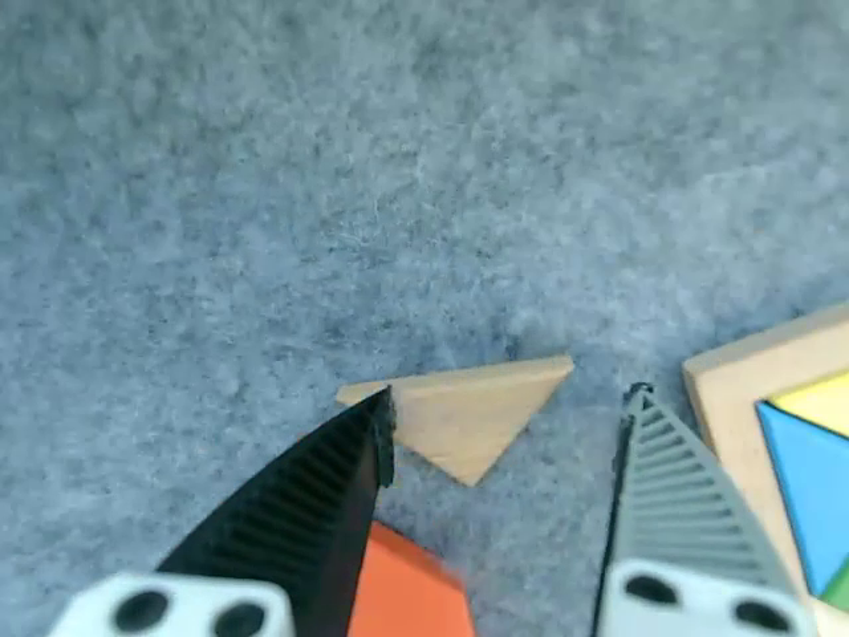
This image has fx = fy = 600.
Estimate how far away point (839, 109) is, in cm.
10.9
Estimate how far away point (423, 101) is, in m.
0.114
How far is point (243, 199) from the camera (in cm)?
12.1
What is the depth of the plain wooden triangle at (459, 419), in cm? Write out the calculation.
Real size ≈ 2.5 cm
Opposite edges: (453, 371), (469, 486)
Size in the image = √((469 − 453)² + (486 − 371)²) = 116 px
Distance = focal length × real size ÷ size in the image = 600 × 2.5 ÷ 116 = 12.9 cm
